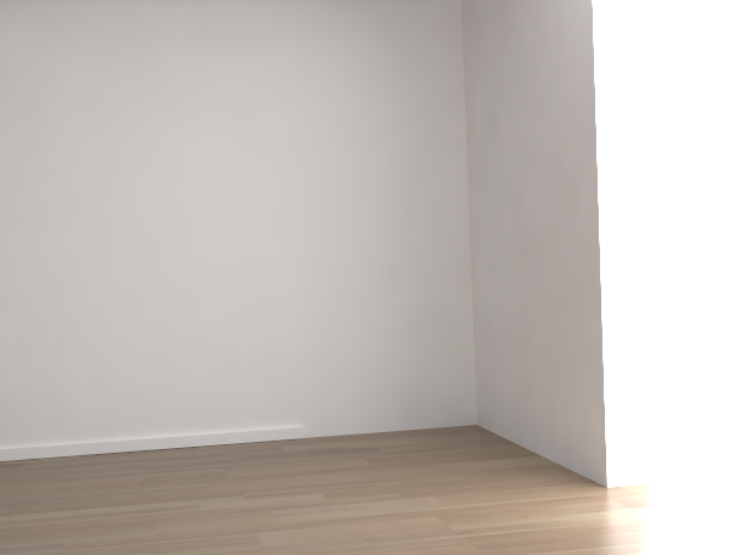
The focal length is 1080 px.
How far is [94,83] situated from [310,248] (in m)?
1.44

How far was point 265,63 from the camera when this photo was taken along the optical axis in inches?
230

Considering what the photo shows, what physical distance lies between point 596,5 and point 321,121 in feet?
6.26

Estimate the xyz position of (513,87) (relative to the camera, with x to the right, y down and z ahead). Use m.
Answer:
(0.70, -0.93, 5.34)

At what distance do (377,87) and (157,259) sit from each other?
5.03 feet

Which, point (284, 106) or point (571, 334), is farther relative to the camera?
point (284, 106)

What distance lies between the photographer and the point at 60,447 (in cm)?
562

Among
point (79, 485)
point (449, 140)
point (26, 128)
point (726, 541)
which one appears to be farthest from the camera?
point (449, 140)

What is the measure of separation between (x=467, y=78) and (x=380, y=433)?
202 centimetres

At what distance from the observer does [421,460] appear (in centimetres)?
518

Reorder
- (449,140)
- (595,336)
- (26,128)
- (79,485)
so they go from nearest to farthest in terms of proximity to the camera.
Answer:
1. (595,336)
2. (79,485)
3. (26,128)
4. (449,140)

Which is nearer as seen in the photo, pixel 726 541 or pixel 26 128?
pixel 726 541

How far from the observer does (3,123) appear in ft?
18.2

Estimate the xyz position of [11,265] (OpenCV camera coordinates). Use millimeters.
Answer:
(-1873, -61, 5568)

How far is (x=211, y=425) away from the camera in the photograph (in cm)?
581

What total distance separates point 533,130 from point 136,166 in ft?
6.85

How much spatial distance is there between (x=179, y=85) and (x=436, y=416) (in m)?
2.30

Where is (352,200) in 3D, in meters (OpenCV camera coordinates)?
(-0.10, -0.42, 5.96)

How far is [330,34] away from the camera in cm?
591

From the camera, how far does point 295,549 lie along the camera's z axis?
3.71 m

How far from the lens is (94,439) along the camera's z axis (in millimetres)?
5675

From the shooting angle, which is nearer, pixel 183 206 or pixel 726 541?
pixel 726 541

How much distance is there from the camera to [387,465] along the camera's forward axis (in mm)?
5090
